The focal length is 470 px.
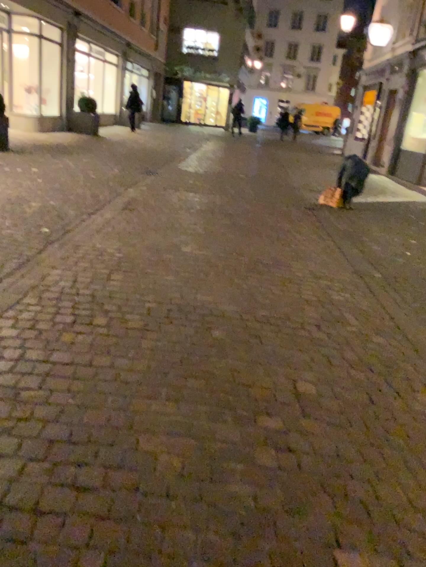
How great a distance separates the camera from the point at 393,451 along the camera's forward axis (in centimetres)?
201

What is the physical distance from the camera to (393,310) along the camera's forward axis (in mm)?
3709

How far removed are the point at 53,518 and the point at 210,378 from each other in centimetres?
102

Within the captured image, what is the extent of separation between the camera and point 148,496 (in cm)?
159

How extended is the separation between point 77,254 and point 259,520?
2884 mm

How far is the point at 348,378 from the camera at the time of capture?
8.32 ft

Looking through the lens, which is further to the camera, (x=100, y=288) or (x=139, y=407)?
(x=100, y=288)

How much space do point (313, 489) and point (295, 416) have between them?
433 mm

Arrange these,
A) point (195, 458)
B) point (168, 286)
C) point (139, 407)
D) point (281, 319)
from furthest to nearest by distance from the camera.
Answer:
point (168, 286) → point (281, 319) → point (139, 407) → point (195, 458)

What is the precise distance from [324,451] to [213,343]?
3.08 feet

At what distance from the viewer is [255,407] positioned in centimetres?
215

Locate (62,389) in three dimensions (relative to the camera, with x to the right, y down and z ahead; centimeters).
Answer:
(-67, 51, 210)

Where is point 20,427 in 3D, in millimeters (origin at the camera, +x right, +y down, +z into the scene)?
(-763, 597, 1855)

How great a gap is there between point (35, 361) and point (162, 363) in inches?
24.5

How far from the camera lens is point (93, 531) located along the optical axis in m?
1.42

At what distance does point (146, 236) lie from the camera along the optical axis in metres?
4.61

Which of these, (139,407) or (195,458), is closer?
(195,458)

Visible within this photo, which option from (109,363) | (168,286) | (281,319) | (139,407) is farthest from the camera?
(168,286)

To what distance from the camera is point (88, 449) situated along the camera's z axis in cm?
176

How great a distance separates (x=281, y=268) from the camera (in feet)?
14.0

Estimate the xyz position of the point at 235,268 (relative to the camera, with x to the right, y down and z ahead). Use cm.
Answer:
(20, -8, 405)

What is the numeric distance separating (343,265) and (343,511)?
10.8ft
